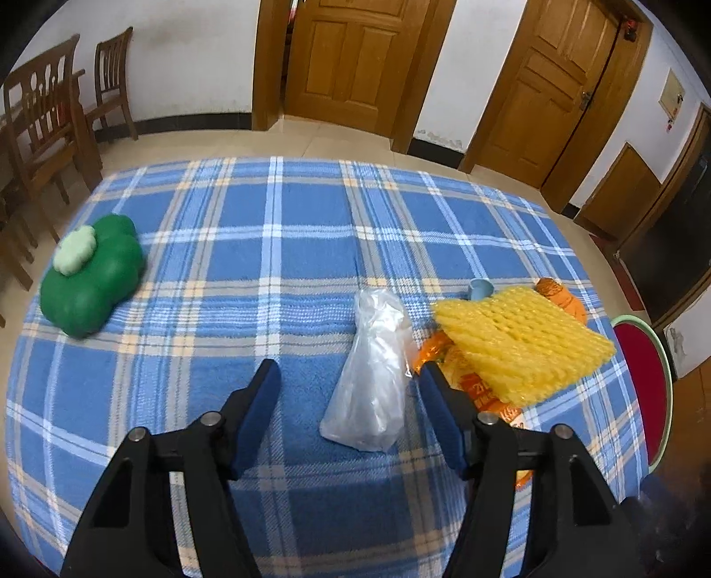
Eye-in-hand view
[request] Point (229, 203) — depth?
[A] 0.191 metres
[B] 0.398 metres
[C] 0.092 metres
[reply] A
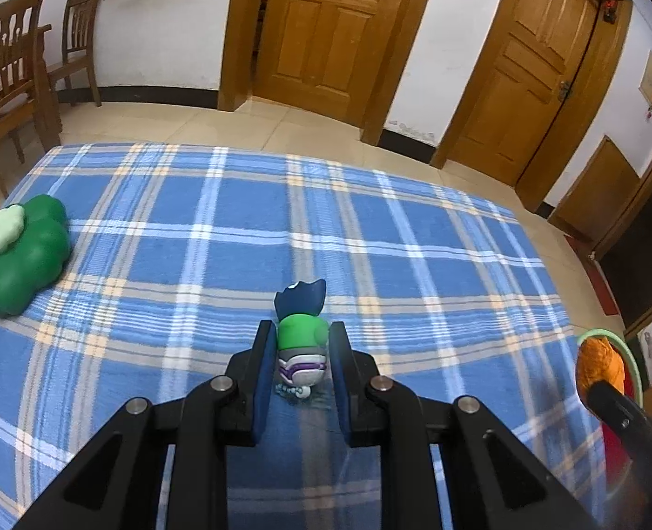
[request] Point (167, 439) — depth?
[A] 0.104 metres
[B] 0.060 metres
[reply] B
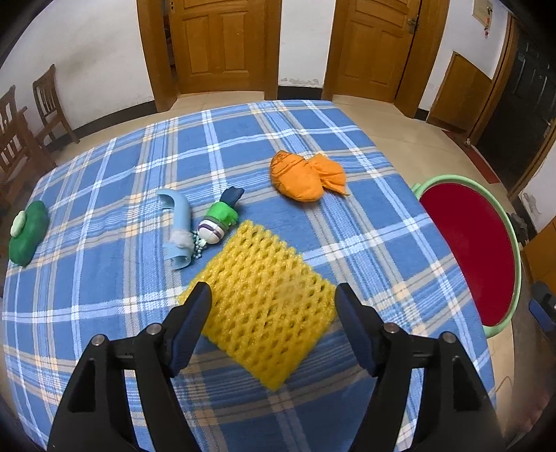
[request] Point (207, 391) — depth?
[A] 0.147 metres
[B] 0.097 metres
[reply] B
